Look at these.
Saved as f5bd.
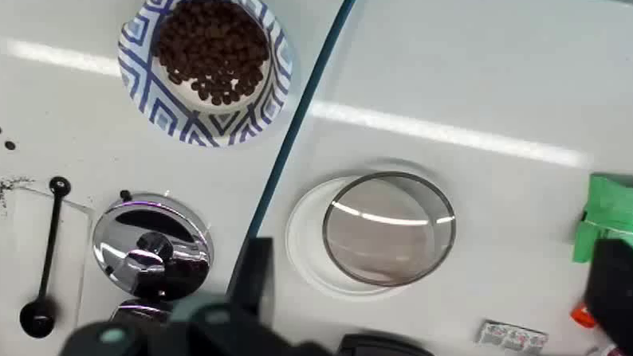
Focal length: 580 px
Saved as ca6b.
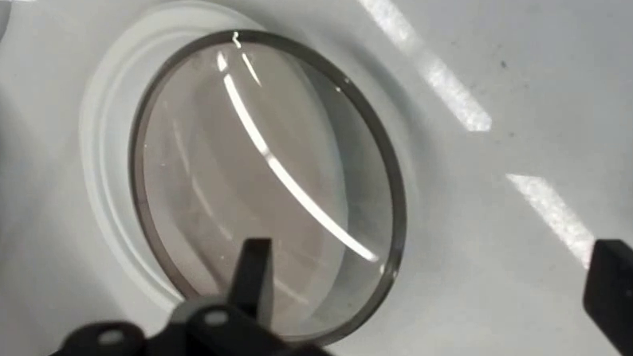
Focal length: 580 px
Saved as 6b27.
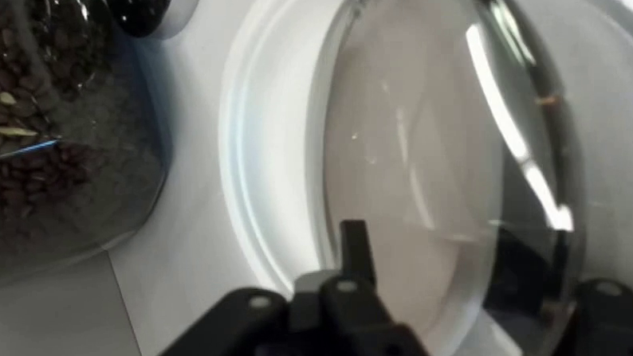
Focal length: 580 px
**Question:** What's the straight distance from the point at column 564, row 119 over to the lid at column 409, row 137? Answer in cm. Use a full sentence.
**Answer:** The lid at column 409, row 137 lies at a distance from the point at column 564, row 119 of about 5.2 cm.

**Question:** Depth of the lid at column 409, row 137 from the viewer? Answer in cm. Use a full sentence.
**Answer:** The depth of the lid at column 409, row 137 is 18.5 cm.

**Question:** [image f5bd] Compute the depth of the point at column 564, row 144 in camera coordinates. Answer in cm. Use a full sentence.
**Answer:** Seen from the camera, the point at column 564, row 144 lies at a depth of 54.9 cm.

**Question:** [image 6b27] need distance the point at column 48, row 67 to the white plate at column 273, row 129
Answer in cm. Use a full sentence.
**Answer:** In the real scene, the point at column 48, row 67 and the white plate at column 273, row 129 are separated by 13.2 cm, point to point.

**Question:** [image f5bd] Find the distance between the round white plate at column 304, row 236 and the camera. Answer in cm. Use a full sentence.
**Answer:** The distance between the camera and the round white plate at column 304, row 236 comes out to 61.1 cm.

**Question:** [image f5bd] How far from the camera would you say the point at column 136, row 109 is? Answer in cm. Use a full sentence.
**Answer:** The camera sees the point at column 136, row 109 at a depth of 57.2 cm.

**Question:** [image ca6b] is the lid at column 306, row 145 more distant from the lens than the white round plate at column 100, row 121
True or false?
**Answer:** false

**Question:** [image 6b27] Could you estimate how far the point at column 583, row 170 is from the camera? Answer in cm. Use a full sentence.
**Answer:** The camera is separated from the point at column 583, row 170 by 14.7 cm.

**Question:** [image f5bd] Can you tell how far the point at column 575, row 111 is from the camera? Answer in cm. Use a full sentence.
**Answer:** The range from the camera to the point at column 575, row 111 is 53.6 cm.

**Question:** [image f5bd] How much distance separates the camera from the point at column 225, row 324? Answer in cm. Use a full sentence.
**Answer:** From where the picture was taken, the point at column 225, row 324 is about 11.2 cm away.

